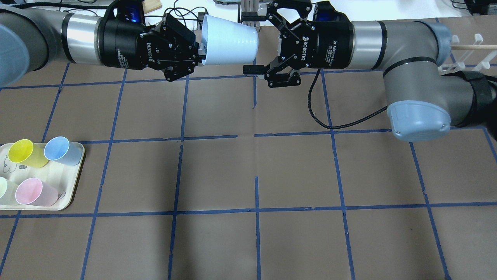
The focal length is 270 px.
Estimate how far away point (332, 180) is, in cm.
80.8
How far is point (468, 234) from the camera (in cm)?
73.5
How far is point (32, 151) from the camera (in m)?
0.82
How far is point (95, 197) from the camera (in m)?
0.83
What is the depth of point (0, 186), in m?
0.79
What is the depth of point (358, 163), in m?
0.83
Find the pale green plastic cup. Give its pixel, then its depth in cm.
(9, 198), 77.5 cm
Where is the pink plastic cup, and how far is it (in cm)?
(30, 191), 80.1 cm
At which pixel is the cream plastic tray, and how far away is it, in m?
(61, 170), 0.867 m
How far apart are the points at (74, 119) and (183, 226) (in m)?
0.56
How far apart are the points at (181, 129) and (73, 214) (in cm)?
40.6
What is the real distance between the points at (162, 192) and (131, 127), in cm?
26.2
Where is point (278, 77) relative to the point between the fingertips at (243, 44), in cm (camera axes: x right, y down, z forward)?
6.4, 4.3, 5.2
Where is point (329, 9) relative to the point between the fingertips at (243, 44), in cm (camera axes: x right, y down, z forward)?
15.0, -7.0, 2.2
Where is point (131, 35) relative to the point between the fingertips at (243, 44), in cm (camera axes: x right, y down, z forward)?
-16.8, 0.0, -4.2
